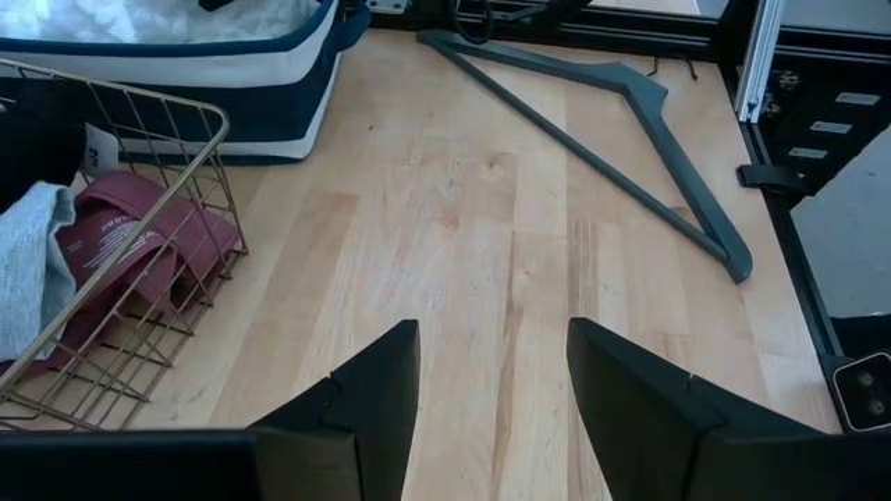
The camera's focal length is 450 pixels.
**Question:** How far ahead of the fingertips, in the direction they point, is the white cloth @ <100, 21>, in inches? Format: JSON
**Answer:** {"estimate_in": 10.8}

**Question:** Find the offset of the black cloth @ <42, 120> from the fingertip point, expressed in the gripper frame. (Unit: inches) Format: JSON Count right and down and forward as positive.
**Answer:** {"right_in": -10.6, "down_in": -1.5, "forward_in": 7.8}

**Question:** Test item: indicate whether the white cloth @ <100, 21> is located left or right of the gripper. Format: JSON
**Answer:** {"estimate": "left"}

